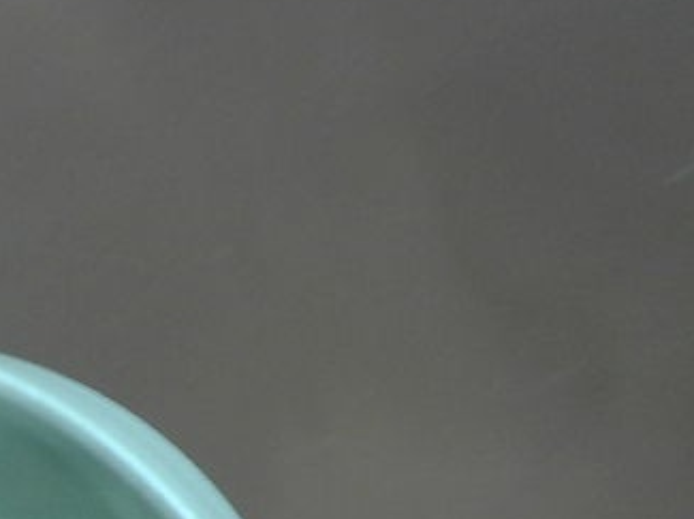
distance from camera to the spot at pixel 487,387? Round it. 0.25 m.
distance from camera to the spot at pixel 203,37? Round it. 0.26 m.
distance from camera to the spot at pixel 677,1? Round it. 0.22 m.
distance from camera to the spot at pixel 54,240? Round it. 0.28 m.
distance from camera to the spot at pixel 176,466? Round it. 0.18 m.
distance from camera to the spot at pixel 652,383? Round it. 0.23 m.
